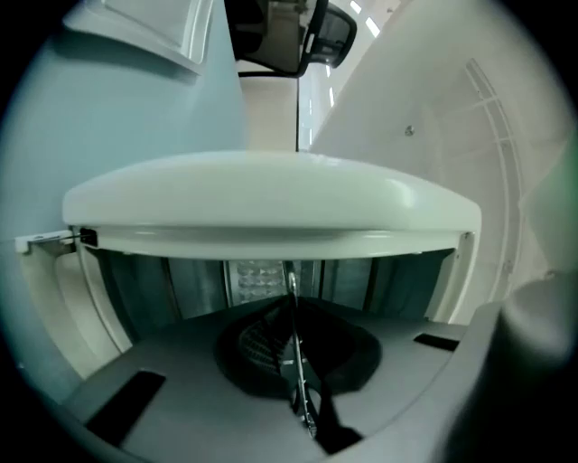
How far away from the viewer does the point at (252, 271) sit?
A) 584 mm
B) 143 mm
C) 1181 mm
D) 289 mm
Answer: D
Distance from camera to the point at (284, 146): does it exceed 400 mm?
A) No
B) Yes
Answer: B
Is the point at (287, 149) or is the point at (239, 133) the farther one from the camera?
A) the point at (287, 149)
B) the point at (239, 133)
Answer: A
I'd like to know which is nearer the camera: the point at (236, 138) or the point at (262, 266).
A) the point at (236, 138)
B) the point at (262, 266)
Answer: B
